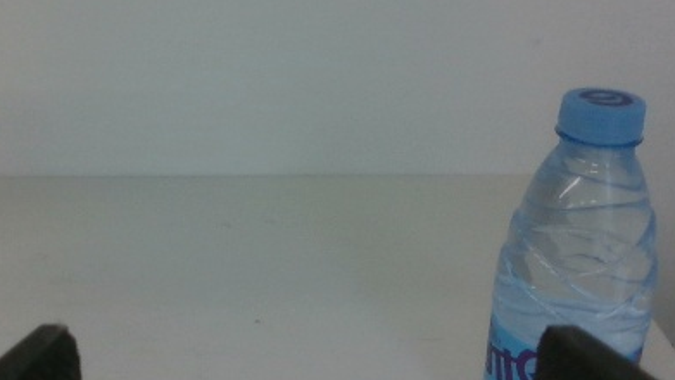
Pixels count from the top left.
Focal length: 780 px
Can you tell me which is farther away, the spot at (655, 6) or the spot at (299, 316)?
The spot at (655, 6)
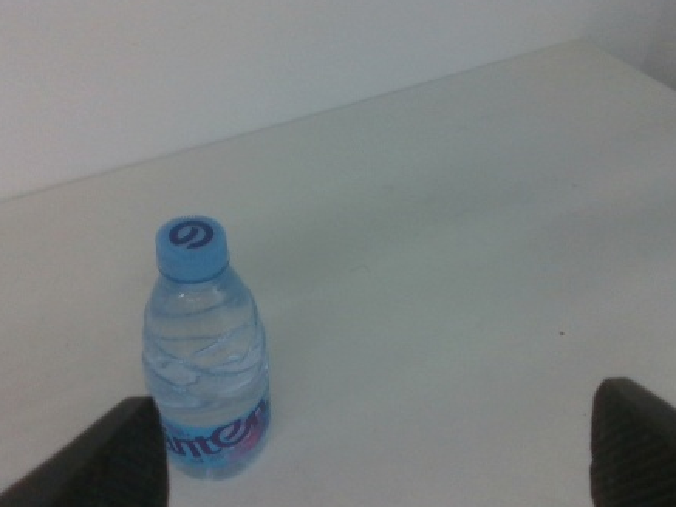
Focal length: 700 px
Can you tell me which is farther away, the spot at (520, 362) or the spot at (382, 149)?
The spot at (382, 149)
